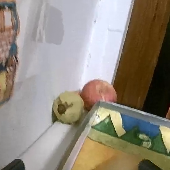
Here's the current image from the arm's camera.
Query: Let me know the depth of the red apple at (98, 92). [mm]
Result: 417 millimetres.
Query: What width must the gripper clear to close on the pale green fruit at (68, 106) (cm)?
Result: 5.2 centimetres.
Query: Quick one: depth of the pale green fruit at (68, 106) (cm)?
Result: 35.8 centimetres.
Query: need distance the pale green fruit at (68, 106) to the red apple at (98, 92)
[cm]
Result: 8.3 centimetres.
